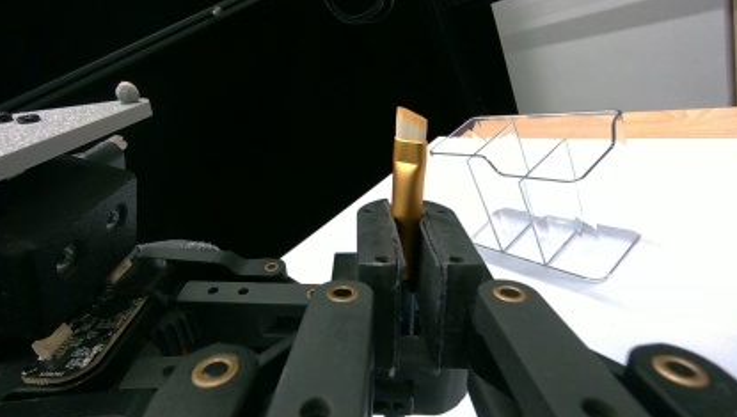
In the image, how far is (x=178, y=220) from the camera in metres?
0.95

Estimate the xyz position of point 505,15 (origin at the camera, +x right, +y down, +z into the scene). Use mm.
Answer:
(507, -717, 1422)

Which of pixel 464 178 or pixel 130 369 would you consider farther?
pixel 464 178

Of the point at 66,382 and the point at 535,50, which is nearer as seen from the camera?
the point at 66,382

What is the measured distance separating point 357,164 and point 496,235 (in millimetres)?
895

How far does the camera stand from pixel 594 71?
1.34m

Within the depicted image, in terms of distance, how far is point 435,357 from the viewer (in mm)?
85

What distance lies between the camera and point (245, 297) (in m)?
0.12

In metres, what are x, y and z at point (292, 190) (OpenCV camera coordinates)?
(-0.216, -0.050, 1.095)

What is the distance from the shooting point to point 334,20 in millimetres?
1096

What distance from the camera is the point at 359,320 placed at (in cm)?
6.4

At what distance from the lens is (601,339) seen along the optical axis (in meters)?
0.23

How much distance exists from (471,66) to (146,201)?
3.711 ft

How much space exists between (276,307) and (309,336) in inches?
2.65

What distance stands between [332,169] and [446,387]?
1.07 m

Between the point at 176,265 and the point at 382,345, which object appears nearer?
the point at 382,345

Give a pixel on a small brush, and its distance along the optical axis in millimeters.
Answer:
(407, 164), 102 millimeters

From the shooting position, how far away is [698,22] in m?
1.08
